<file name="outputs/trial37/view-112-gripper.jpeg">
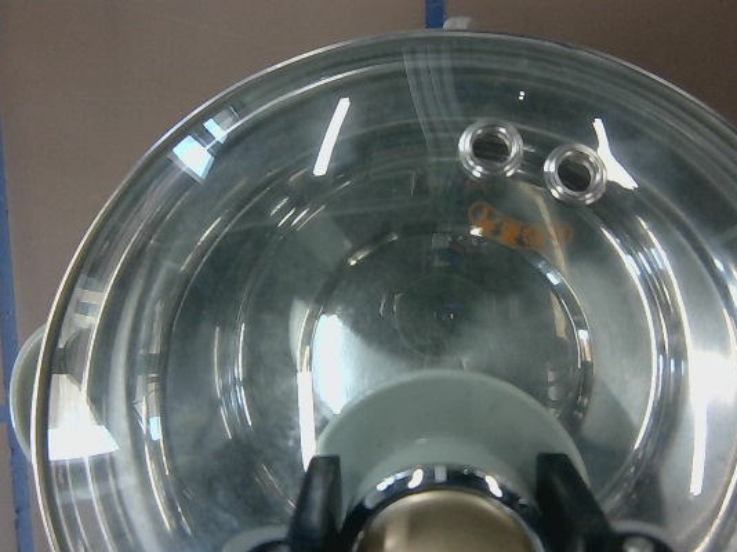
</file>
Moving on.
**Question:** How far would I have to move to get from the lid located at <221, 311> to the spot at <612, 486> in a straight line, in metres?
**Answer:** 0.176 m.

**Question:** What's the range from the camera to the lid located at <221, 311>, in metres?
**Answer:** 0.249 m.

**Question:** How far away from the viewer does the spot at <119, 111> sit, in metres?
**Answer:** 0.343 m.

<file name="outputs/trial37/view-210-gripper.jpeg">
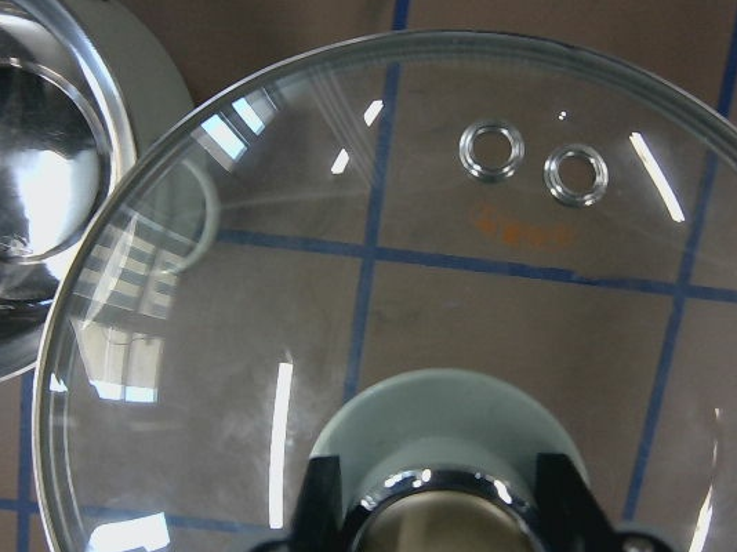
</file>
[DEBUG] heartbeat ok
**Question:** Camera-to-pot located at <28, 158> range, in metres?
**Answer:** 0.428 m.

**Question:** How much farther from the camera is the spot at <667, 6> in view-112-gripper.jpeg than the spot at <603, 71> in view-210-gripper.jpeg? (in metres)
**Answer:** 0.104 m.

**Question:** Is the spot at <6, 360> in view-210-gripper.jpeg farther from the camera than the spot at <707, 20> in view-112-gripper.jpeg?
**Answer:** Yes.

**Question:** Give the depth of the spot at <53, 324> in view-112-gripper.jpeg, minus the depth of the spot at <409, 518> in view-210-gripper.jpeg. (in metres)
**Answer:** 0.056 m.

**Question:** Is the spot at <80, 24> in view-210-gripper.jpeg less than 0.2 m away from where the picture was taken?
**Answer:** No.

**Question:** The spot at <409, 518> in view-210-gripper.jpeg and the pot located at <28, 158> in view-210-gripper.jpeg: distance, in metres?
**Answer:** 0.396 m.

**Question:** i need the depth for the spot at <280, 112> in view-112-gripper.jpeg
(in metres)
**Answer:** 0.200 m.

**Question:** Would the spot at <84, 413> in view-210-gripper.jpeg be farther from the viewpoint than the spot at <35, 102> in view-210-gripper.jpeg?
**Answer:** No.

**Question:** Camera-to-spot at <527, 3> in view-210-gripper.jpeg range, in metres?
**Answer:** 0.422 m.

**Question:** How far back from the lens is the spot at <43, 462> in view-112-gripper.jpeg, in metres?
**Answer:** 0.199 m.

